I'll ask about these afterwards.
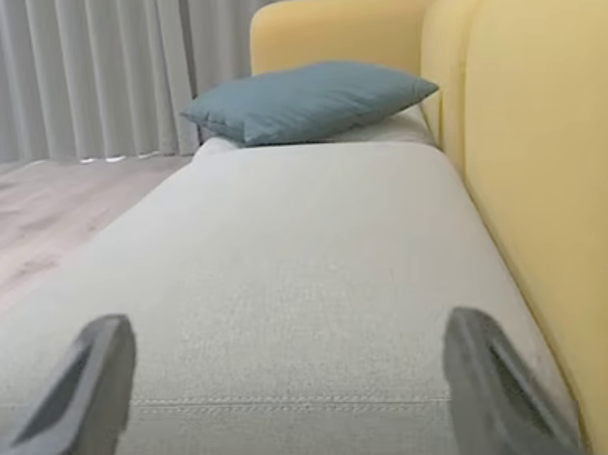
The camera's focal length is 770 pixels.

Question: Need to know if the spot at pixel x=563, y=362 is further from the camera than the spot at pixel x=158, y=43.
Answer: No.

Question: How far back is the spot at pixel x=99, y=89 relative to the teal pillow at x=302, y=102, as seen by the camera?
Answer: 2.08 m.

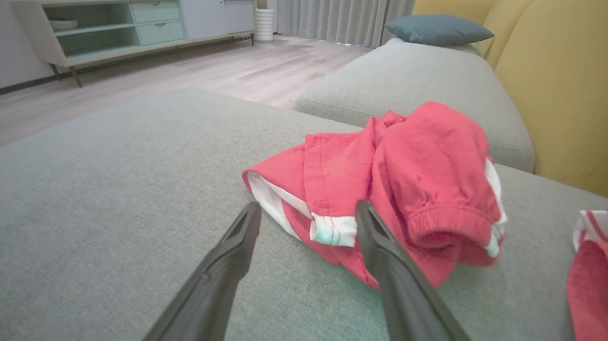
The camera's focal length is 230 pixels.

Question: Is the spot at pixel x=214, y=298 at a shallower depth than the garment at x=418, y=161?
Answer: Yes.

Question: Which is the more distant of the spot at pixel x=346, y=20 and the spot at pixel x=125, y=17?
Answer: The spot at pixel x=346, y=20.

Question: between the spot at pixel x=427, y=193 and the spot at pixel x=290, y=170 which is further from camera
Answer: The spot at pixel x=290, y=170.

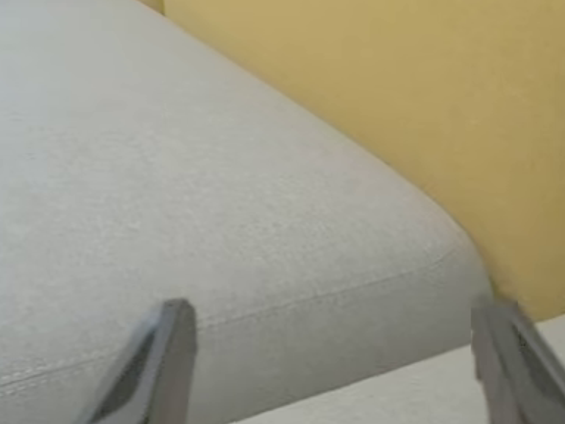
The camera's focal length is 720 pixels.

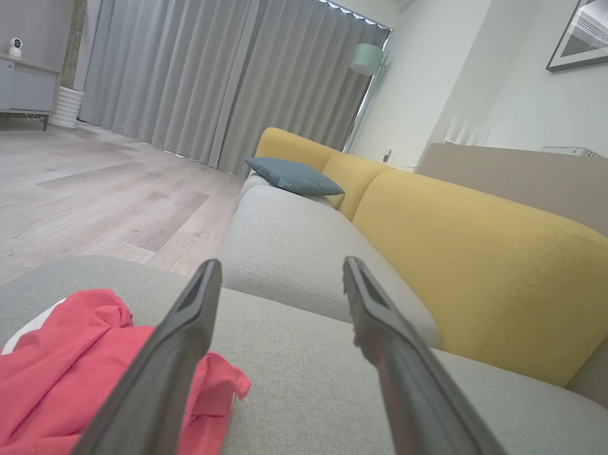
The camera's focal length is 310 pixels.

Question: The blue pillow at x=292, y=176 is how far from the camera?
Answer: 1.76 m.

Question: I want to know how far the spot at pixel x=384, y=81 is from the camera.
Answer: 3.12 m.

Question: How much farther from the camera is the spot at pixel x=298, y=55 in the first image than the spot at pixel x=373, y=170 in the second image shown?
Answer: 2.68 m.

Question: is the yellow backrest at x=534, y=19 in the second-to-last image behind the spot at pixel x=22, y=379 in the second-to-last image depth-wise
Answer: Yes.

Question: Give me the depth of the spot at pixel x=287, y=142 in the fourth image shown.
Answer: 2.89 m.

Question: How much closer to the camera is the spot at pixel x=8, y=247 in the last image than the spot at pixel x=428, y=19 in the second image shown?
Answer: 0.46 m.

